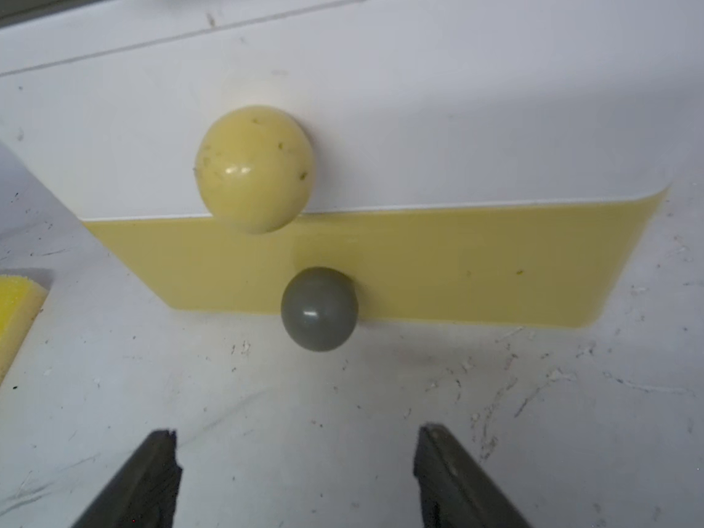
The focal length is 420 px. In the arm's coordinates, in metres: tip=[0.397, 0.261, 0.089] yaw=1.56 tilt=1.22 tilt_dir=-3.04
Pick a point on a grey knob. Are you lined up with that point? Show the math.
Grey knob: pixel (318, 307)
Where the gripper would land, going straight down: (356, 509)
Gap right in the image ≈ 0.001 m
Gap up in the image ≈ 0.047 m
Image right, in the arm's axes = (cos(yaw), sin(yaw)) = (cos(1.56), sin(1.56)) = (0.011, 1.000)
Image up, in the arm's axes = (-sin(yaw), cos(yaw)) = (-1.000, 0.011)
Move = gap right × image right + gap up × image up = 0.001 × (0.011, 1.000) + 0.047 × (-1.000, 0.011) = (-0.047, 0.002) m
New position = tip + move = (0.397, 0.261) + (-0.047, 0.002) = (0.350, 0.263) m
Distance to move = √((-0.047)² + 0.002²) = 0.047 m
Lined up (within 0.02 m)? 0.047 ≥ 0.02, so no
